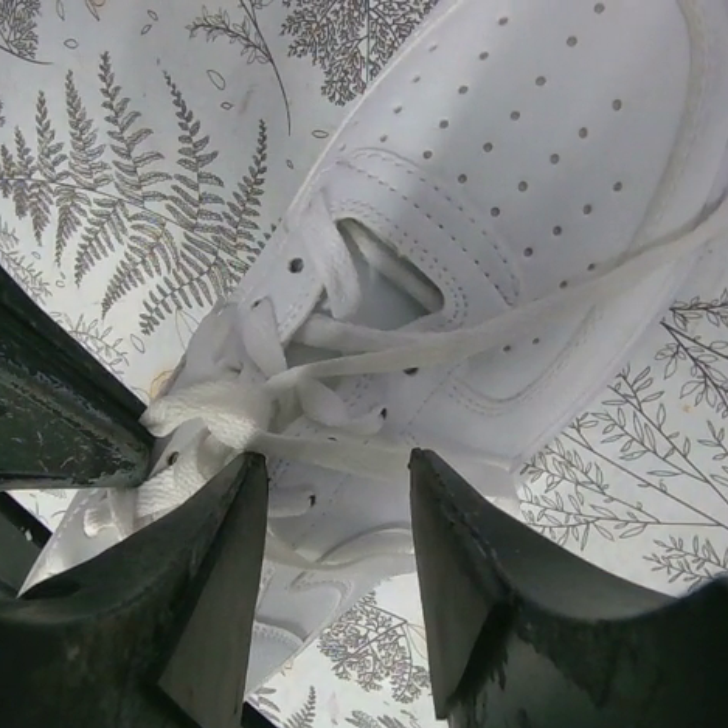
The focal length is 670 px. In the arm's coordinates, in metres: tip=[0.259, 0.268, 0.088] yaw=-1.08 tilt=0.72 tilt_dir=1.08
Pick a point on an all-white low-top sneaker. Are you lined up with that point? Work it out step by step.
All-white low-top sneaker: at (519, 197)
Where the gripper would land if lowered vertically: (337, 461)
Offset right in the picture ~ 0.032 m
Offset up in the picture ~ 0.056 m
Picture right, in the arm's axes = (cos(yaw), sin(yaw)) = (cos(-1.08), sin(-1.08)) = (0.471, -0.882)
Picture up, in the arm's axes = (-sin(yaw), cos(yaw)) = (0.882, 0.471)
Move = offset right * picture right + offset up * picture up = 0.032 * (0.471, -0.882) + 0.056 * (0.882, 0.471) = (0.064, -0.002) m
New position = tip + move = (0.259, 0.268) + (0.064, -0.002) = (0.323, 0.266) m
Length of the move = sqrt(0.064**2 + (-0.002)**2) = 0.064 m
Lined up (within 0.02 m)? 0.064 >= 0.02, so no
